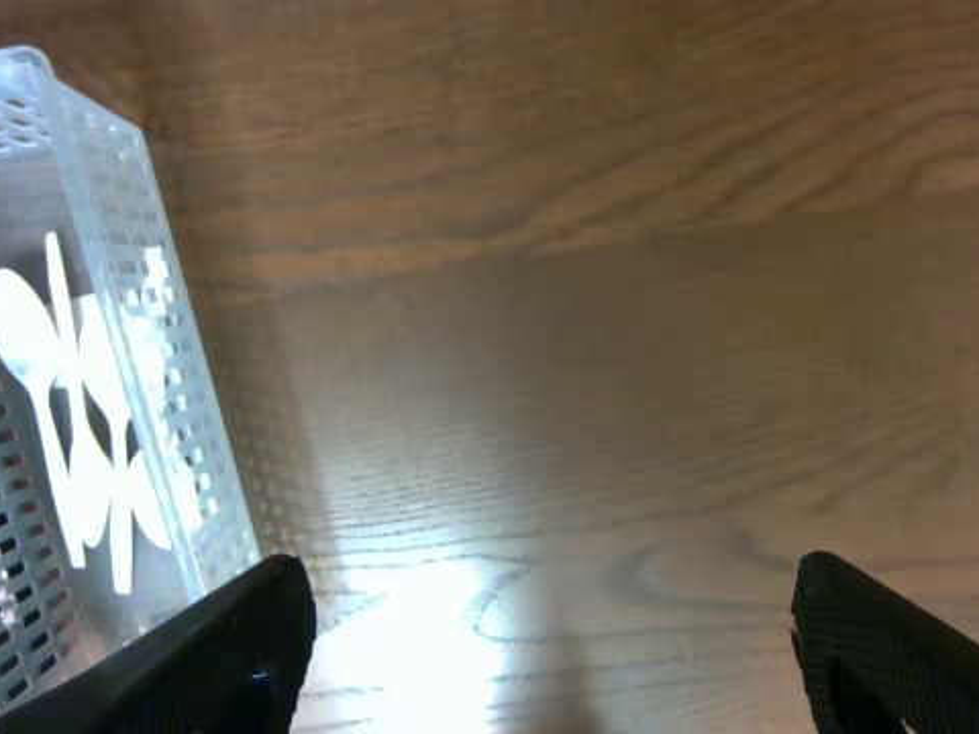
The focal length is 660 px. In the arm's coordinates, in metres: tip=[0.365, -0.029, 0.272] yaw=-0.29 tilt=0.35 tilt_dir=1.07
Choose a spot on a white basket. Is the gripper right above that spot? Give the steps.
White basket: pixel (23, 164)
Where the gripper would land: (506, 380)
Error right in the image ≈ -0.253 m
Error up in the image ≈ 0.116 m
Image right, in the arm's axes = (cos(yaw), sin(yaw)) = (cos(-0.29), sin(-0.29)) = (0.958, -0.286)
Image up, in the arm's axes = (-sin(yaw), cos(yaw)) = (0.286, 0.958)
Move = error right * image right + error up * image up = -0.253 * (0.958, -0.286) + 0.116 * (0.286, 0.958) = (-0.209, 0.183) m
New position = tip + move = (0.365, -0.029) + (-0.209, 0.183) = (0.156, 0.154) m
Distance to move = sqrt((-0.209)^2 + 0.183^2) = 0.278 m
Lined up (within 0.02 m)? 0.278 >= 0.02, so no
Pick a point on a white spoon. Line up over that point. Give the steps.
White spoon: pixel (19, 323)
Where the gripper would land: (506, 380)
Error right in the image ≈ -0.254 m
Error up in the image ≈ 0.033 m
Image right, in the arm's axes = (cos(yaw), sin(yaw)) = (cos(-0.29), sin(-0.29)) = (0.958, -0.286)
Image up, in the arm's axes = (-sin(yaw), cos(yaw)) = (0.286, 0.958)
Move = error right * image right + error up * image up = -0.254 * (0.958, -0.286) + 0.033 * (0.286, 0.958) = (-0.234, 0.104) m
New position = tip + move = (0.365, -0.029) + (-0.234, 0.104) = (0.131, 0.075) m
Distance to move = sqrt((-0.234)^2 + 0.104^2) = 0.256 m
Lined up before the move (within 0.02 m)? 0.256 >= 0.02, so no
